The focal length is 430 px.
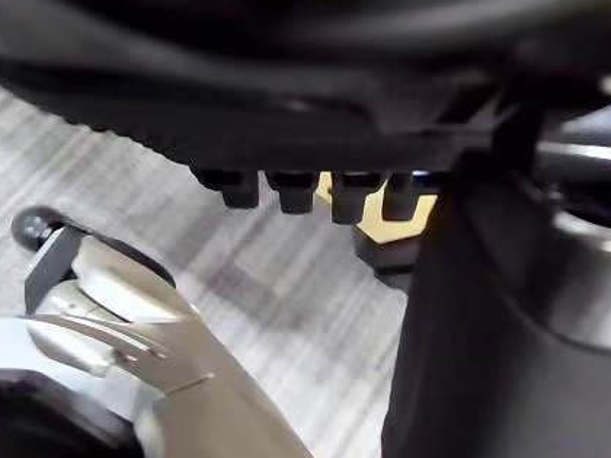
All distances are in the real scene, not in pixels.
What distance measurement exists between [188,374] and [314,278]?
0.494 meters

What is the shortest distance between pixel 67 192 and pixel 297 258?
1.035 ft

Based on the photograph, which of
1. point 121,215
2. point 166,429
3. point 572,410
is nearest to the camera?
point 572,410

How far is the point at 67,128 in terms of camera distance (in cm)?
58.4

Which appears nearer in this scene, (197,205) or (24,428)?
(24,428)

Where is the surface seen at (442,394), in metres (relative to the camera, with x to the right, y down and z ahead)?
(0.019, 0.023, 0.059)

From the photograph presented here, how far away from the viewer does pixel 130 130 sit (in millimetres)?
73

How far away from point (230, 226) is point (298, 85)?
0.586m

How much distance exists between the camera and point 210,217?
0.624m

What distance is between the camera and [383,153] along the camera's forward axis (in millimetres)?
74

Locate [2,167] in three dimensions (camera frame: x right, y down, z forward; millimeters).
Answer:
(-376, -75, 567)

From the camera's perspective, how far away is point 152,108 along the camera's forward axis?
0.064 metres

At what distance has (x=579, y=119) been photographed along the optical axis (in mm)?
51

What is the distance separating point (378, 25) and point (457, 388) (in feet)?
0.151

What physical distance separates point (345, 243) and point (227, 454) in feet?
1.793

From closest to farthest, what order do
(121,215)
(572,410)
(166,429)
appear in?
(572,410)
(166,429)
(121,215)

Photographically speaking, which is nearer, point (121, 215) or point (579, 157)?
point (579, 157)

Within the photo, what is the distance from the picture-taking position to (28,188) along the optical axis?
0.572 m

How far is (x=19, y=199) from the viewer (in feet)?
1.867

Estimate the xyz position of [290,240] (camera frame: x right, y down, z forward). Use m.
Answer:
(-0.023, 0.018, 0.653)

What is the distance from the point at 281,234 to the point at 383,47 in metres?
0.603

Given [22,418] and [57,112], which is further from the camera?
[22,418]

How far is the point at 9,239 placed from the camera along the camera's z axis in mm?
565
